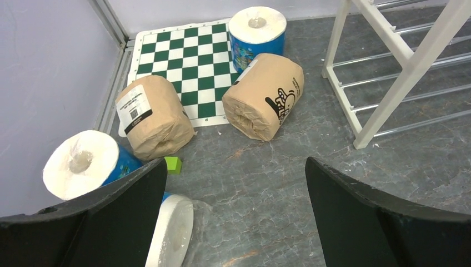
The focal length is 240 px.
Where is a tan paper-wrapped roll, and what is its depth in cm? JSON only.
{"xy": [260, 98], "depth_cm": 37.5}
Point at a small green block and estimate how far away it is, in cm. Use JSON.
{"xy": [174, 162], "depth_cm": 41.8}
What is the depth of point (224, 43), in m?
0.592
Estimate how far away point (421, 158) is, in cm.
40.3
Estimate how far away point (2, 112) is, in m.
0.360
